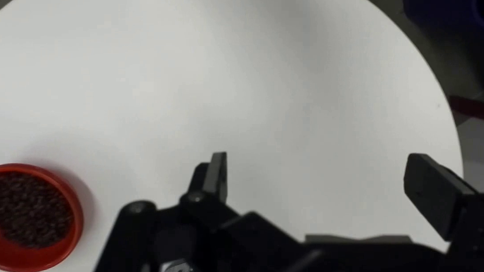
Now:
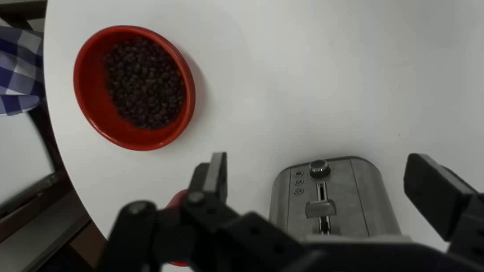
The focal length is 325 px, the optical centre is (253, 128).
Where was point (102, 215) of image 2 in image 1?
out of view
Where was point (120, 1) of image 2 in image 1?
[6, 133]
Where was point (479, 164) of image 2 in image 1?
hidden
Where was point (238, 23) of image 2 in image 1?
[123, 151]
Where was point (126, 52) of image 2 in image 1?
[13, 182]
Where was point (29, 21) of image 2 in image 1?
out of view
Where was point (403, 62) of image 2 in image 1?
[255, 177]
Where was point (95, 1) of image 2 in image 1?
out of view
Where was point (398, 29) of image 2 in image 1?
[249, 155]
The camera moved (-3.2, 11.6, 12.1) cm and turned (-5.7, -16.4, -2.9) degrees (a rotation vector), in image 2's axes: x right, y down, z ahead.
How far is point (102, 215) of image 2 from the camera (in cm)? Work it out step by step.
Same point in image 1: out of view, so can't triangulate
Estimated depth ≈ 59.7 cm
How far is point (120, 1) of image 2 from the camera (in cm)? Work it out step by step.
Same point in image 1: (6, 133)
Lens distortion: small
With the camera's turn undone = (6, 133) rotated by (5.7, 16.4, 2.9) degrees = (129, 93)
Parallax in y = 93 − 1 = 92 px
Pixels from centre = 93 − 128 = -35 px
Depth = (focal length × move down − pixels from centre × move ahead) ÷ parallax = (325 × 11.6 − (-35) × 12.1) ÷ 92 = (3770 − (-423.5)) ÷ 92 = 4193.5 ÷ 92 = 45.6 cm
